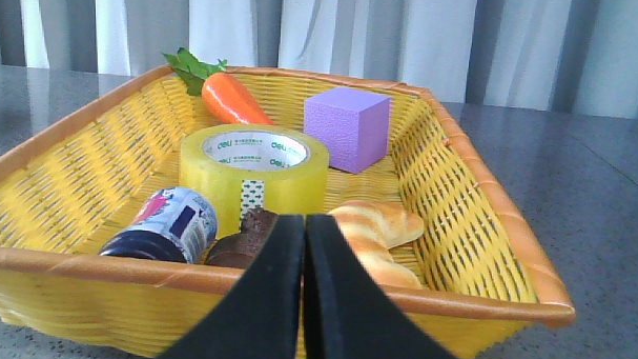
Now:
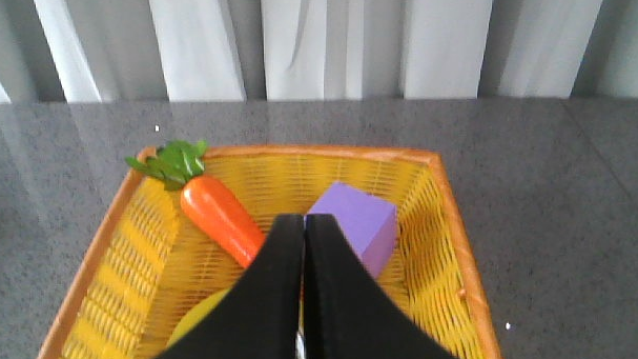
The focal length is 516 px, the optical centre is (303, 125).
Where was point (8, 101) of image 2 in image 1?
[47, 66]
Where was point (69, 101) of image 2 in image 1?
[100, 72]
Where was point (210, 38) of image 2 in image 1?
[236, 18]
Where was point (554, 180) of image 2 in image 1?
[532, 144]
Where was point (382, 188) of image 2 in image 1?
hidden
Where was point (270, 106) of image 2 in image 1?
hidden
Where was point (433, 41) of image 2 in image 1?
[426, 41]
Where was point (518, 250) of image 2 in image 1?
[499, 172]
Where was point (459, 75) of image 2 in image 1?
[449, 77]
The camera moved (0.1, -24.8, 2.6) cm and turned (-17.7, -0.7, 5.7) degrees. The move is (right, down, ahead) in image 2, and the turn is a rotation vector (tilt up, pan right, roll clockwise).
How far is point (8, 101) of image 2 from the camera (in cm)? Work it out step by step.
In image 1: (47, 66)
Lens distortion: small
Without the rotation = (47, 66) rotated by (17.7, 0.7, -5.7) degrees = (21, -77)
Shift in y = -77 - 101 = -178 px
Pixels from centre = -77 - 125 = -202 px
Depth = (focal length * move down - pixels from centre * move ahead) / shift = (516 * (-24.8) - (-202) * 2.6) / (-178) = (-12796.8 - (-525.2)) / (-178) = -12271.6 / (-178) = 68.9 cm
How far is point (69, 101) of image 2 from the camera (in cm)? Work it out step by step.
In image 1: (100, 72)
Lens distortion: small
Without the rotation = (100, 72) rotated by (17.7, 0.7, -5.7) degrees = (79, -76)
Shift in y = -76 - 101 = -177 px
Pixels from centre = -76 - 125 = -201 px
Depth = (focal length * move down - pixels from centre * move ahead) / shift = (516 * (-24.8) - (-201) * 2.6) / (-177) = (-12796.8 - (-522.6)) / (-177) = -12274.2 / (-177) = 69.3 cm
